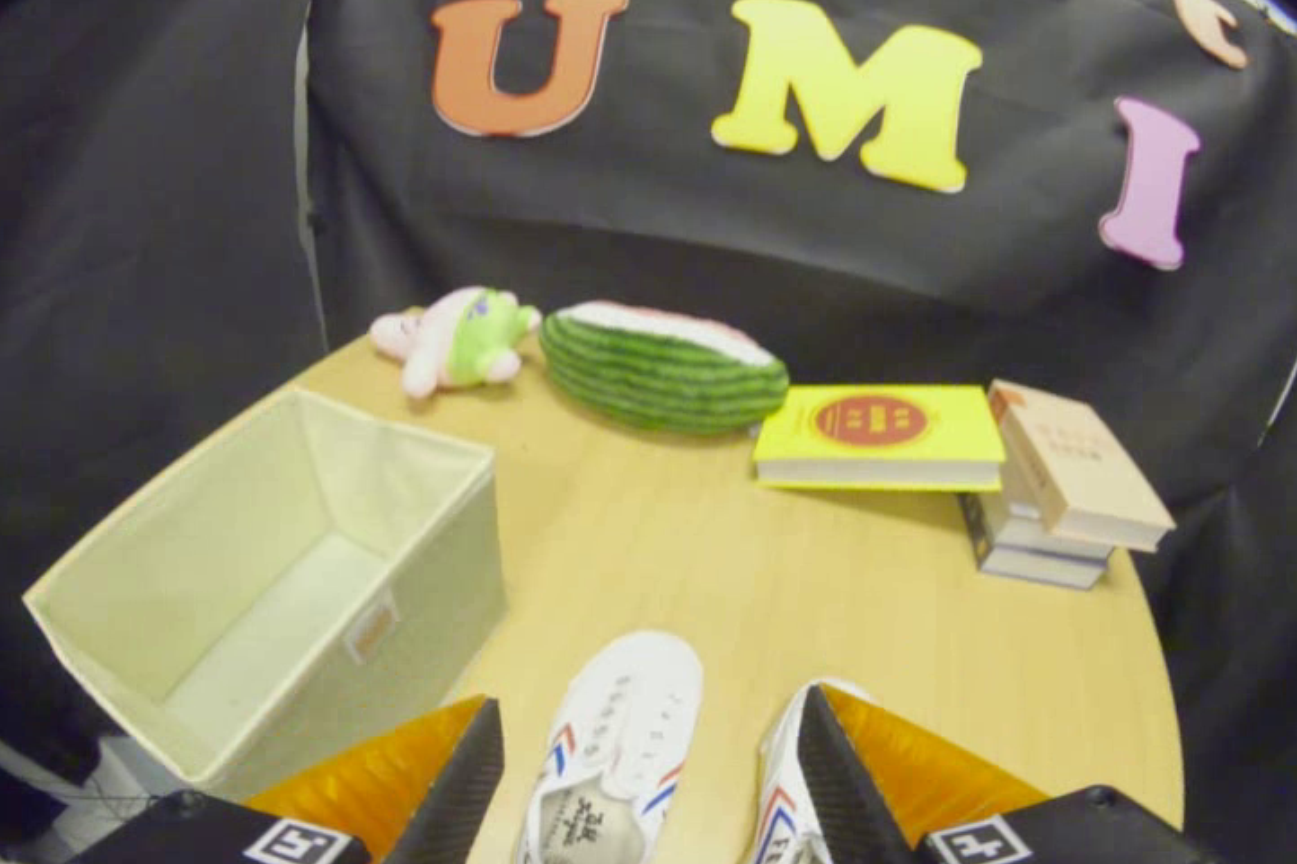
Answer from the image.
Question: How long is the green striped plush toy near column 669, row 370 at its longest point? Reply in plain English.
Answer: Based on the photo, the length of the green striped plush toy near column 669, row 370 is estimated at 28.6 cm.

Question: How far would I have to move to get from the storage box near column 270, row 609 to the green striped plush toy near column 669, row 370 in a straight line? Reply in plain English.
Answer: Measured in 3D, the distance from the storage box near column 270, row 609 to the green striped plush toy near column 669, row 370 is 47.1 cm.

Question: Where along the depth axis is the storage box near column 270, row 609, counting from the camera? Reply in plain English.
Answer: From where the picture was taken, the storage box near column 270, row 609 is about 39.5 cm away.

